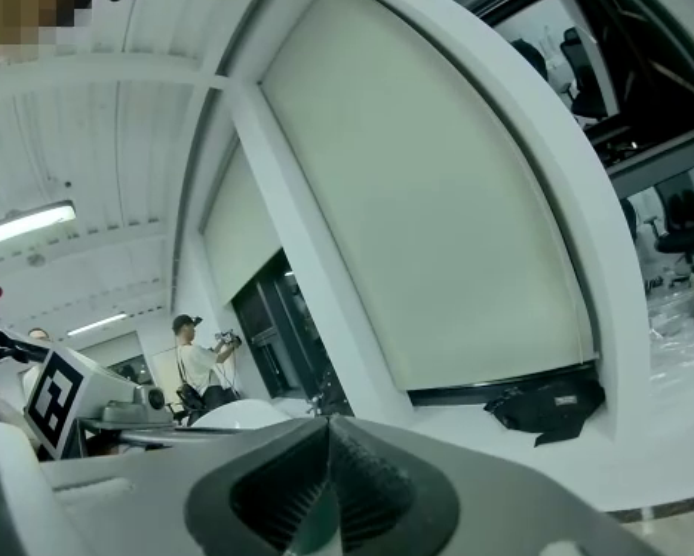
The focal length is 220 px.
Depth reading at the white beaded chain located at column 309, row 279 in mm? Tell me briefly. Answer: No white beaded chain in view, so I can't say.
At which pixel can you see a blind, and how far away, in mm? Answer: column 441, row 203, 651 millimetres
